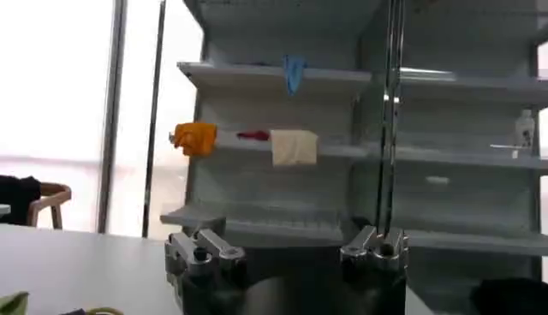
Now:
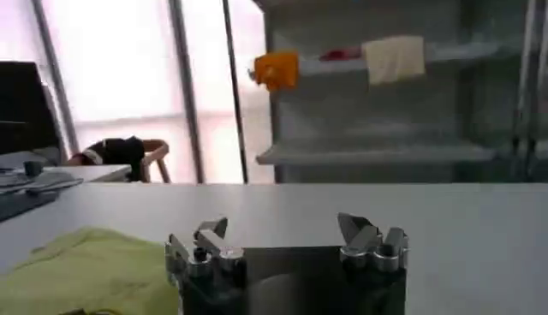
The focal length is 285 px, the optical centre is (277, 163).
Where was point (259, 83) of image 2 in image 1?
[176, 146]
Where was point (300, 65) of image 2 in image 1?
[217, 137]
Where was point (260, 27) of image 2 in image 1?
[192, 100]
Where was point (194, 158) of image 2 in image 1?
[99, 209]
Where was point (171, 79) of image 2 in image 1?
[95, 125]
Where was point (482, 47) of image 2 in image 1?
[358, 150]
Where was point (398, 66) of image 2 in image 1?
[296, 153]
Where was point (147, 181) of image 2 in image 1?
[33, 225]
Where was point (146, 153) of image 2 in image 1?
[42, 197]
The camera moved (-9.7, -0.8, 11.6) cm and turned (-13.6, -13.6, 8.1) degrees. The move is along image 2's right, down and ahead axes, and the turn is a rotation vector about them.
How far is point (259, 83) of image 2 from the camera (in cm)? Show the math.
Same point in image 1: (176, 146)
Lens distortion: small
With the camera's turn undone = (176, 146) rotated by (13.6, 13.6, -8.1) degrees = (239, 88)
Parallax in x = 239 - 259 = -20 px
Pixels from centre = 239 - 277 = -38 px
Depth = (focal length * move right - pixels from centre * move ahead) / parallax = (285 * (-9.7) - (-38) * 11.6) / (-20) = (-2764.5 - (-440.8)) / (-20) = -2323.7 / (-20) = 116.2 cm
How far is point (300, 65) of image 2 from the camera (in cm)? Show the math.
Same point in image 1: (217, 137)
Lens distortion: small
With the camera's turn undone = (217, 137) rotated by (13.6, 13.6, -8.1) degrees = (276, 72)
Parallax in x = 276 - 300 = -24 px
Pixels from centre = 276 - 277 = -1 px
Depth = (focal length * move right - pixels from centre * move ahead) / parallax = (285 * (-9.7) - (-1) * 11.6) / (-24) = (-2764.5 - (-11.6)) / (-24) = -2752.9 / (-24) = 114.7 cm
